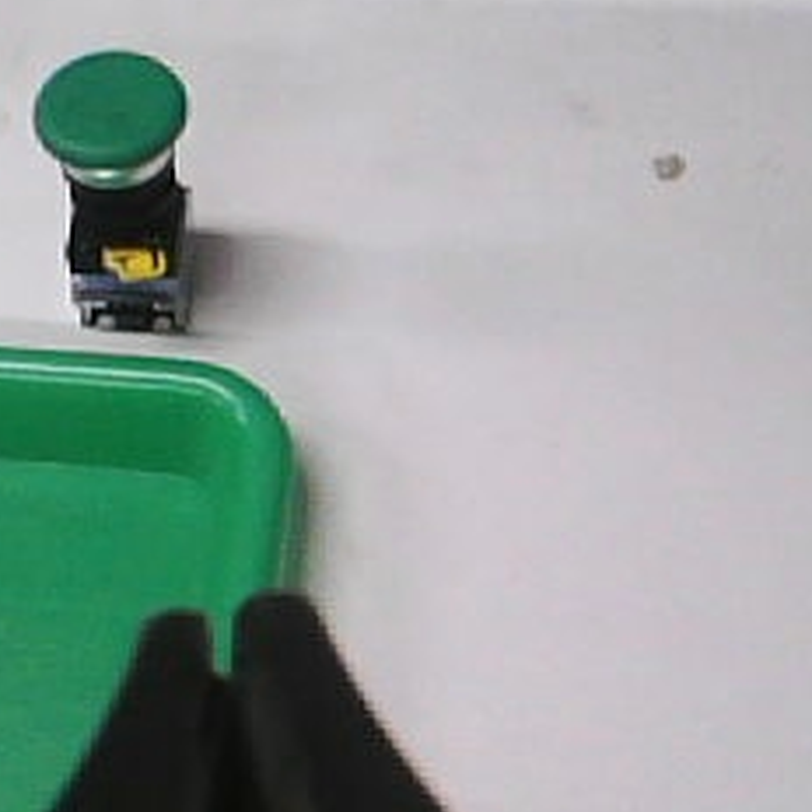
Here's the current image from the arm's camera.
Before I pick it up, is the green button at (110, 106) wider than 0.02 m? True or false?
True.
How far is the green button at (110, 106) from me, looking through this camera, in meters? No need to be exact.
The camera is 0.42 m from the green button at (110, 106).
